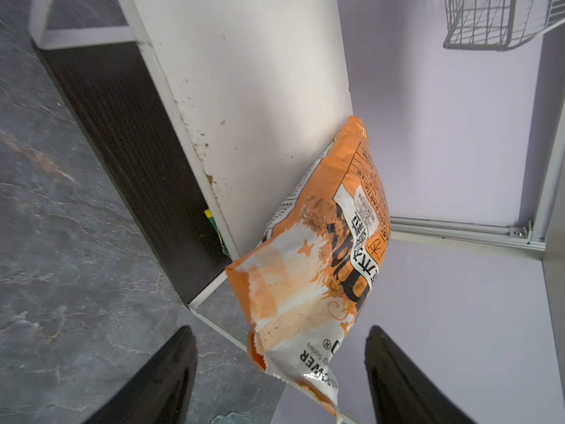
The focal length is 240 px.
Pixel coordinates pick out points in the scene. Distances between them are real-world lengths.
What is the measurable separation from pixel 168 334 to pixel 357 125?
31.9 centimetres

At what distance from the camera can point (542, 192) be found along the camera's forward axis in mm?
393

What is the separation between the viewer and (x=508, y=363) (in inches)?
16.71

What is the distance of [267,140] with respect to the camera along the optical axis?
0.161 meters

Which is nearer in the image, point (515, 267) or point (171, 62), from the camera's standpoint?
point (171, 62)

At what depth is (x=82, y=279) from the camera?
0.228 metres

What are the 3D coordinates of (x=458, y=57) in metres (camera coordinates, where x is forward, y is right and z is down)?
(0.347, 0.256, -0.210)

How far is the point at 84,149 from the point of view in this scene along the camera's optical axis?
221mm

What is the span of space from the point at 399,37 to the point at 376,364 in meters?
0.429

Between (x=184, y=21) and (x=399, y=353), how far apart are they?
15.8 cm

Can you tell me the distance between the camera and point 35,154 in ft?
0.644

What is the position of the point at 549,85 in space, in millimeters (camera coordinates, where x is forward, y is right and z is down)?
(319, 356, -157)

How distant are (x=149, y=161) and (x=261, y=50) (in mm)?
177

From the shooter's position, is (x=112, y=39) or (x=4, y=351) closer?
(x=4, y=351)

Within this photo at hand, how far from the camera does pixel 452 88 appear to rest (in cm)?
37.5

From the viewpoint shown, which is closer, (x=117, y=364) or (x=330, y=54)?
(x=330, y=54)

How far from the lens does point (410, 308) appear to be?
537mm
